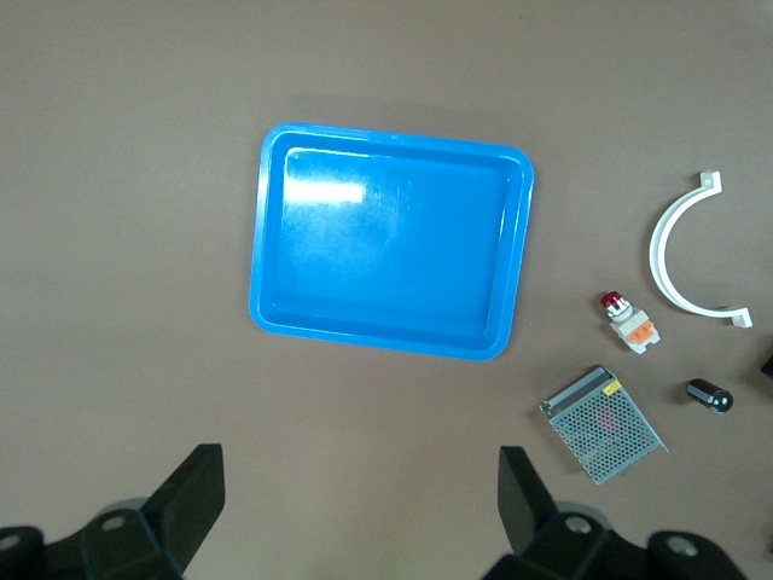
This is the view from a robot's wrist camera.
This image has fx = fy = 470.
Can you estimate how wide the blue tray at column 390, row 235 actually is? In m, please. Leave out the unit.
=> 0.331
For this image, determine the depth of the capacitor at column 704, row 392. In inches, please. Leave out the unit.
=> 22.7
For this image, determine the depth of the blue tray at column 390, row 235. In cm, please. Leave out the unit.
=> 60.5
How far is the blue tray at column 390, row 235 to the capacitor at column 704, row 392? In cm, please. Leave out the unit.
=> 43.8
